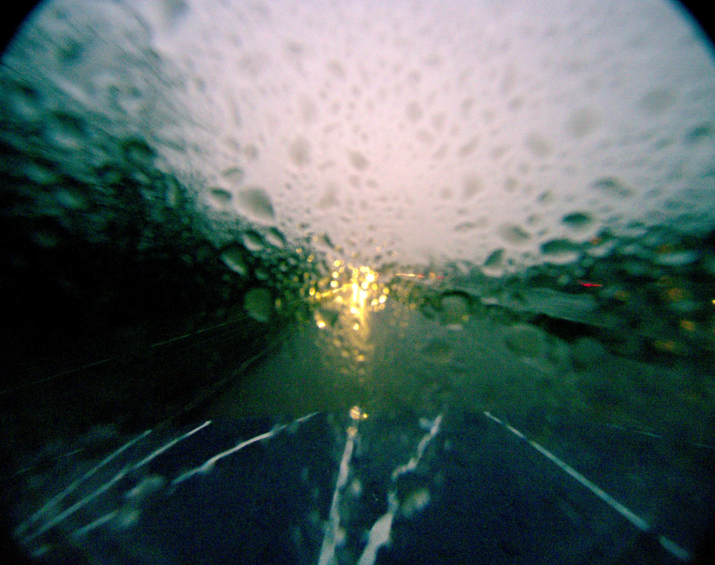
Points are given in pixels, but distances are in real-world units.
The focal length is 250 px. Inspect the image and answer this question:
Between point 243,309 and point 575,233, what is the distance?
67.1m

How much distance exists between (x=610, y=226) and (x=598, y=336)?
214 feet

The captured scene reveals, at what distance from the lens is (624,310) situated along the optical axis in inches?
486

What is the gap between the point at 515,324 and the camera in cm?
962

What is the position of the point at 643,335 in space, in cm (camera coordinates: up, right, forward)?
(-151, 855, 755)

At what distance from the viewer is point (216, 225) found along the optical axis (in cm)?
1965

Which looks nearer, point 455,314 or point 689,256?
point 455,314

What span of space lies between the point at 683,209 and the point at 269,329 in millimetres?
59368

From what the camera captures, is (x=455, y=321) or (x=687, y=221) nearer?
(x=455, y=321)

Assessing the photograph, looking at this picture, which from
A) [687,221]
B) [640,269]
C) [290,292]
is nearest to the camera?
[290,292]

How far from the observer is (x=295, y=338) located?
7880mm

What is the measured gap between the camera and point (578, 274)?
4974cm

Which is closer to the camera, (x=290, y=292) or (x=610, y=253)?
(x=290, y=292)

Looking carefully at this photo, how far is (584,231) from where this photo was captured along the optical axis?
54900 mm

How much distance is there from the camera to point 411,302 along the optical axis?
20.3 meters

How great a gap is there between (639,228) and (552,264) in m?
15.5

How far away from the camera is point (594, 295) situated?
44.9 feet

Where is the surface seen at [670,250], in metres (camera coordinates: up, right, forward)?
(4.34, 38.84, 31.33)

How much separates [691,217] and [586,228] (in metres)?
17.1

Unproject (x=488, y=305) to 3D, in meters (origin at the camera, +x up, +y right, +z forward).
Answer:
(-1.04, 6.76, 13.06)

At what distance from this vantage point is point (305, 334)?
27.2 ft

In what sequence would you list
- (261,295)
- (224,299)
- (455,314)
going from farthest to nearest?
(261,295), (224,299), (455,314)

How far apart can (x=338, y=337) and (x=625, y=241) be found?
6600 cm
